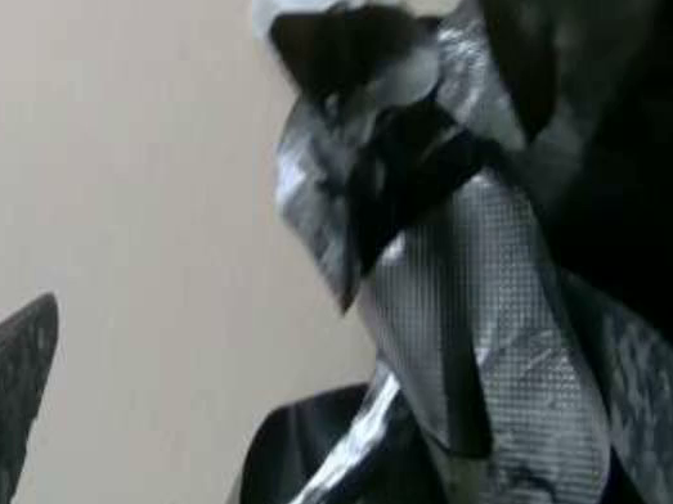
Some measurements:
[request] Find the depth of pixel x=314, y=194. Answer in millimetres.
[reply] about 139 mm
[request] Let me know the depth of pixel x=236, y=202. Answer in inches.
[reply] about 8.9 in
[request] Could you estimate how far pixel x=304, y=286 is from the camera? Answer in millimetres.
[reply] about 211 mm
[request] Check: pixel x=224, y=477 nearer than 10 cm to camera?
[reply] no
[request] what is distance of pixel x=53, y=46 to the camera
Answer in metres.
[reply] about 0.292 m
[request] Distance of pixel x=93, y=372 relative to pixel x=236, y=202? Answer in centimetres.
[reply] about 13.0 cm
